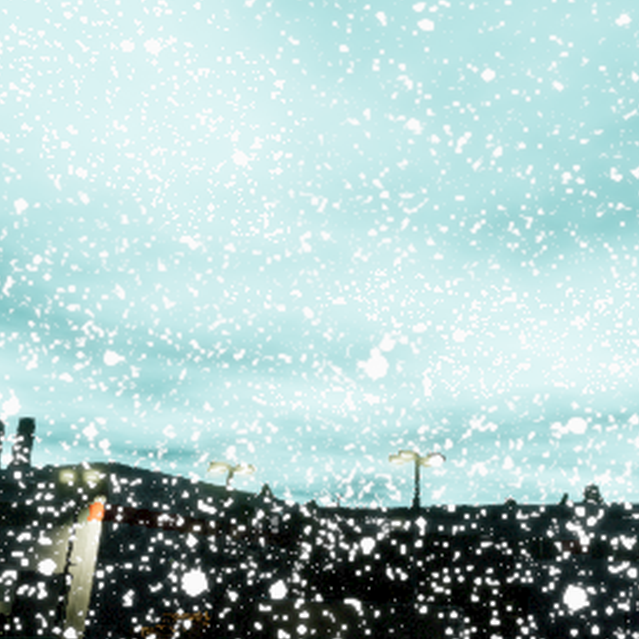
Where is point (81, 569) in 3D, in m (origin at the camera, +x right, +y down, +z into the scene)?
(-13.73, 14.81, 44.90)

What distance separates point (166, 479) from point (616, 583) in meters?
29.9

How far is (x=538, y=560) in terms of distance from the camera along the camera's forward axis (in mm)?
51114

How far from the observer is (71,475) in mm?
43289

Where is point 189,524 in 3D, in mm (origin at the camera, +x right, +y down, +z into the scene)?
(-8465, 13937, 50902)

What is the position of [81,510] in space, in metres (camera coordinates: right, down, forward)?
(-14.26, 11.80, 46.77)

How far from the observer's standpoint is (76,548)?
1800 inches

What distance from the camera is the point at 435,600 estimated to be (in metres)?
43.4

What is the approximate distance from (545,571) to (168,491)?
86.0 ft

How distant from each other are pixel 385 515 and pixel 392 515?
64cm

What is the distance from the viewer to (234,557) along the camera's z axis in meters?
53.9

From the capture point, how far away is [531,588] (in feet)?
166

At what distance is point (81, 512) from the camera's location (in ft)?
153

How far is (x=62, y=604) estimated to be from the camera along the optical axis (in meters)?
42.3

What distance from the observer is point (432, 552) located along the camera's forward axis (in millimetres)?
44226
